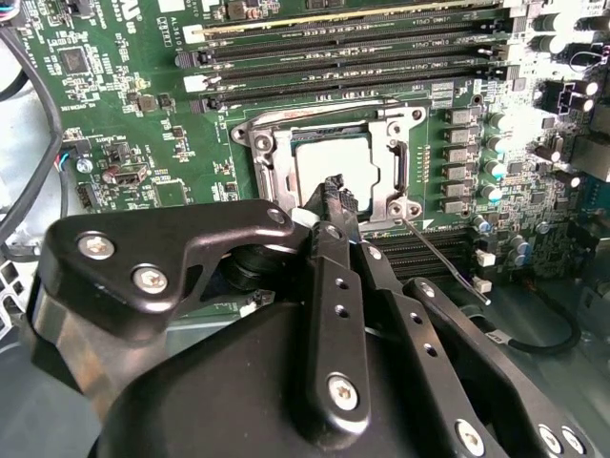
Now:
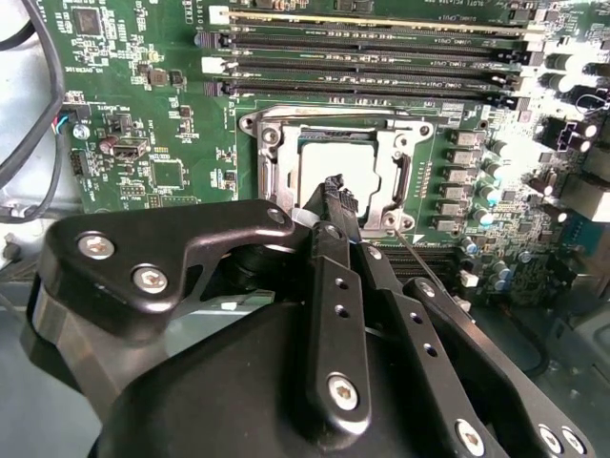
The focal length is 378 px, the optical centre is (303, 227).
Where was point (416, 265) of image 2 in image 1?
[427, 251]
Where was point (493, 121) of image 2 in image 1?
[486, 94]
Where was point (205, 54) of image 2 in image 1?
[187, 74]
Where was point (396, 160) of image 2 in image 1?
[392, 149]
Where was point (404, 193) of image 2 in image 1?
[406, 180]
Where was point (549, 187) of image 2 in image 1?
[556, 153]
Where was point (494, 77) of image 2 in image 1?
[480, 50]
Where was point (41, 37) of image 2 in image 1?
[34, 83]
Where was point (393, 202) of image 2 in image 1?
[396, 191]
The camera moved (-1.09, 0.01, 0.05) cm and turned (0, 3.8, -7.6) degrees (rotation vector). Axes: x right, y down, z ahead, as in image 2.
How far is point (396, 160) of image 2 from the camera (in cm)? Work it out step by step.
Same point in image 1: (392, 149)
Lens distortion: small
With the camera's turn undone = (392, 149) rotated by (0, -3.8, 7.6) degrees = (375, 161)
Shift in x = 375 - 396 = -21 px
Pixels from centre = 375 - 303 = 72 px
Depth = (focal length * move right - pixels from centre * move ahead) / shift = (378 * (-1.09) - 72 * 0.05) / (-21) = (-412.02 - 3.6) / (-21) = -415.62 / (-21) = 19.8 cm
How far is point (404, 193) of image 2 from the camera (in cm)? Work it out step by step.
Same point in image 1: (406, 180)
Lens distortion: small
With the camera's turn undone = (406, 180) rotated by (0, -3.8, 7.6) degrees = (385, 193)
Shift in x = 385 - 404 = -19 px
Pixels from centre = 385 - 303 = 82 px
Depth = (focal length * move right - pixels from centre * move ahead) / shift = (378 * (-1.09) - 82 * 0.05) / (-19) = (-412.02 - 4.1) / (-19) = -416.12 / (-19) = 21.9 cm
